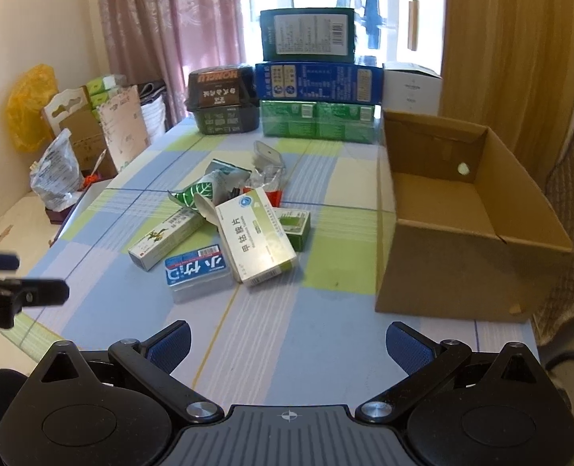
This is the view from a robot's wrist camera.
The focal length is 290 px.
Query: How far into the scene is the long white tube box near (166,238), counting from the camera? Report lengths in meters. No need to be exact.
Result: Approximately 0.40 meters
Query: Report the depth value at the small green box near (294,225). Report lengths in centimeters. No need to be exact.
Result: Approximately 40 centimeters
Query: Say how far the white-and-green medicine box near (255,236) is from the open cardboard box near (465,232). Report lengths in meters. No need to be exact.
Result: Approximately 0.24 meters
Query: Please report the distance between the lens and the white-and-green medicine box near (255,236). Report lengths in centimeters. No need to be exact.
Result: Approximately 36 centimeters
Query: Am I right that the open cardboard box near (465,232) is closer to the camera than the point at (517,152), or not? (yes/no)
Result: Yes
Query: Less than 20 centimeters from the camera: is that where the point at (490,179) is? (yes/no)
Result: No
